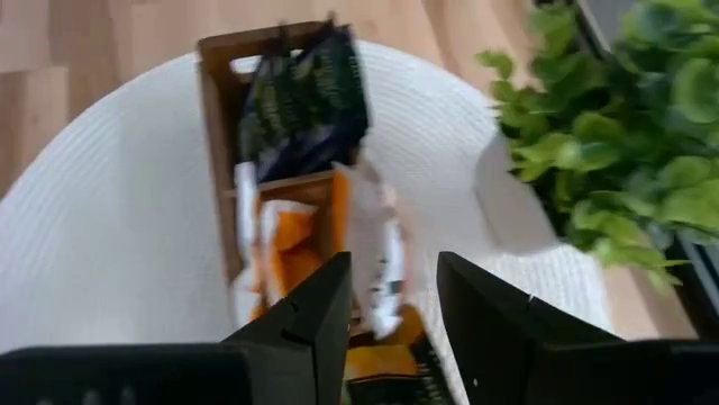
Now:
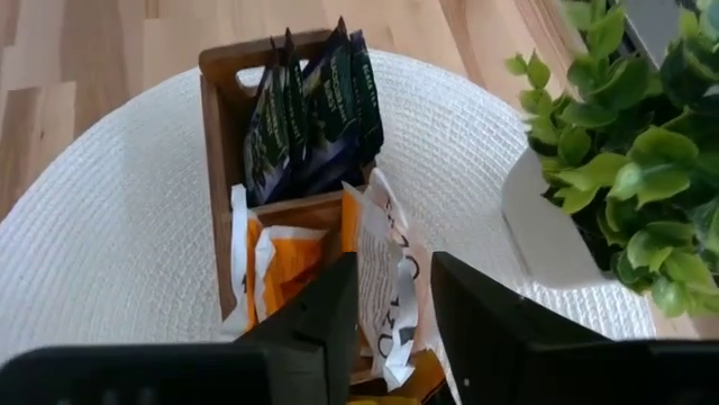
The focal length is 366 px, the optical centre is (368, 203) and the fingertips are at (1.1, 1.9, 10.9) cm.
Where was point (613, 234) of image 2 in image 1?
[565, 203]
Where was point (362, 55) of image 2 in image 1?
[350, 47]
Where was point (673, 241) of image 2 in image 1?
[610, 207]
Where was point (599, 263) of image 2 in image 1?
[556, 231]
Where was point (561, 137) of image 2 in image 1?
[523, 121]
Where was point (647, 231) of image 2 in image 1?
[591, 199]
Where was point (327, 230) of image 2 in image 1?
[319, 206]
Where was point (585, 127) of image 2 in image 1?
[543, 113]
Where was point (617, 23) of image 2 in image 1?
[567, 27]
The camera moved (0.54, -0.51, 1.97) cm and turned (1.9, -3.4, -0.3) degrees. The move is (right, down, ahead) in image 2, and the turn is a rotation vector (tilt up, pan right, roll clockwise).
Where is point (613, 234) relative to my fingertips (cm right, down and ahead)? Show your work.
Same point in image 1: (565, 203)
Lens distortion: small
With the camera's turn undone = (565, 203) rotated by (-1.9, 3.4, 0.3) degrees = (594, 216)
Shift in x = 594 - 613 = -19 px
Pixels from centre = 594 - 368 = 226 px
Depth = (focal length · move right - pixels from centre · move ahead) / shift = (366 · 0.54 - 226 · 1.97) / (-19) = (197.64 - 445.22) / (-19) = -247.58 / (-19) = 13.0 cm
Right of the camera = (x - centre x) · depth / focal length = (613 - 368) · 13.0 / 366 = 8.7 cm
Down from the camera = (y - centre y) · depth / focal length = (234 - 203) · 13.0 / 366 = 1.1 cm
From the fingertips = (right, down, depth) - fingertips = (8.7, 1.1, 13.0) - (1.1, 1.9, 10.9) = (7.6, -0.8, 2.1) cm
Between the fingers? no
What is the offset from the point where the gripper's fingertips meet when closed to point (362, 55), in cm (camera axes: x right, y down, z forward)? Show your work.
Same point in image 1: (350, 47)
Lens distortion: small
With the camera's turn undone = (350, 47) rotated by (-1.9, 3.4, 0.3) degrees = (373, 61)
Shift in x = 373 - 362 = 11 px
Pixels from centre = 373 - 368 = 5 px
Depth = (focal length · move right - pixels from centre · move ahead) / shift = (366 · 0.54 - 5 · 1.97) / 11 = (197.64 - 9.85) / 11 = 187.79 / 11 = 17.1 cm
Right of the camera = (x - centre x) · depth / focal length = (362 - 368) · 17.1 / 366 = -0.3 cm
Down from the camera = (y - centre y) · depth / focal length = (55 - 203) · 17.1 / 366 = -6.9 cm
From the fingertips = (right, down, depth) - fingertips = (-0.3, -6.9, 17.1) - (1.1, 1.9, 10.9) = (-1.4, -8.8, 6.2) cm
Between the fingers? no
